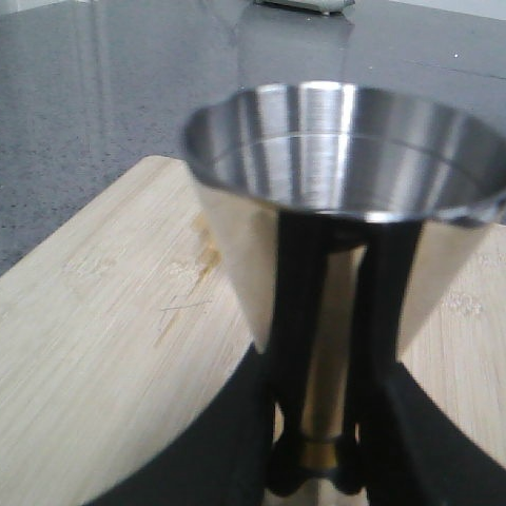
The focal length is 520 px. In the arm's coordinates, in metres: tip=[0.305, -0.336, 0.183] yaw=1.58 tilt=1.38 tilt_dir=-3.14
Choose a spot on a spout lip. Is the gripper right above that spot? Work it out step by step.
Spout lip: pixel (233, 129)
Spot straight below the gripper: (320, 379)
Gap right in the image ~ -0.020 m
Gap up in the image ~ 0.000 m
Image right, in the arm's axes = (cos(yaw), sin(yaw)) = (cos(1.58), sin(1.58)) = (-0.009, 1.000)
Image up, in the arm's axes = (-sin(yaw), cos(yaw)) = (-1.000, -0.009)
Move = gap right * image right + gap up * image up = -0.020 * (-0.009, 1.000) + 0.000 * (-1.000, -0.009) = (0.000, -0.020) m
Target = tip + move = (0.305, -0.336) + (0.000, -0.020) = (0.305, -0.356) m
Distance to move = sqrt(0.000**2 + (-0.020)**2) = 0.02000 m
Lined up (within 0.02 m)? 0.02000 >= 0.02, so no
